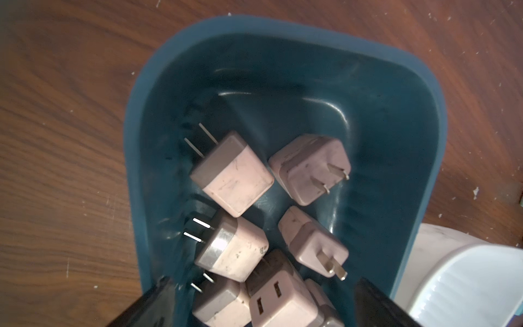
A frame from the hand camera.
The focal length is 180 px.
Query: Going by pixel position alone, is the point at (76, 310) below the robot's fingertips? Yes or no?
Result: Yes
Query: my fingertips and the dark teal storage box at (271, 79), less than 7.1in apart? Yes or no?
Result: Yes
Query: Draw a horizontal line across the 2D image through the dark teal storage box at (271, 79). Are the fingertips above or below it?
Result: Below
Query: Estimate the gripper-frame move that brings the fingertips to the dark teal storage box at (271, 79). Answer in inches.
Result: 0.3in right / 3.2in up / 2.8in forward
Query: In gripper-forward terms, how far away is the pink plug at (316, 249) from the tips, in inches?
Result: 1.1in
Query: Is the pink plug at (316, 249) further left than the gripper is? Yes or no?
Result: No
